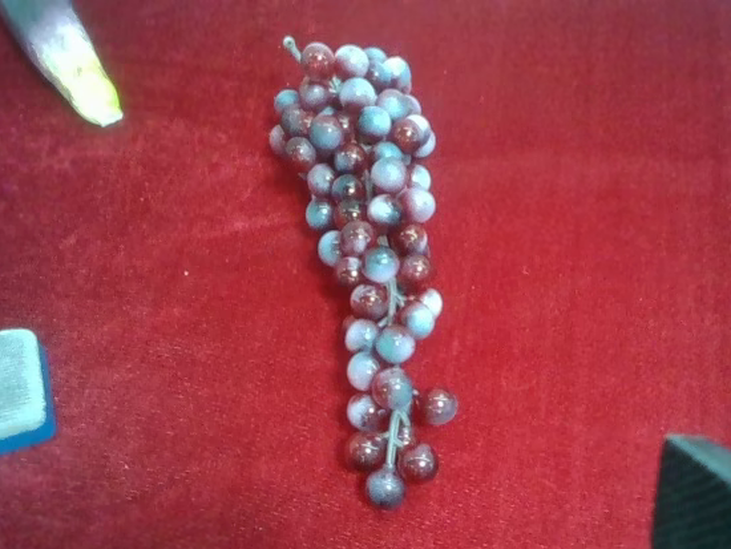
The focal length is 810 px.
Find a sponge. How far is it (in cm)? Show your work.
Location: (4, 386)
Edge pixels: (16, 329), (16, 449)
Span in pixels = 449 - 329 = 120 px
True span ≈ 5.5 cm
Distance from the camera = focal length · true span / span in pixels = 810 · 5.5 / 120 = 37.1 cm
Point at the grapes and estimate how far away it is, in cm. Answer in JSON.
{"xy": [372, 251], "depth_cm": 37.0}
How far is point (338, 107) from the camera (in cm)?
41.9
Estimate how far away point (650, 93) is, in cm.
47.1
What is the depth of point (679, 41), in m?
0.493
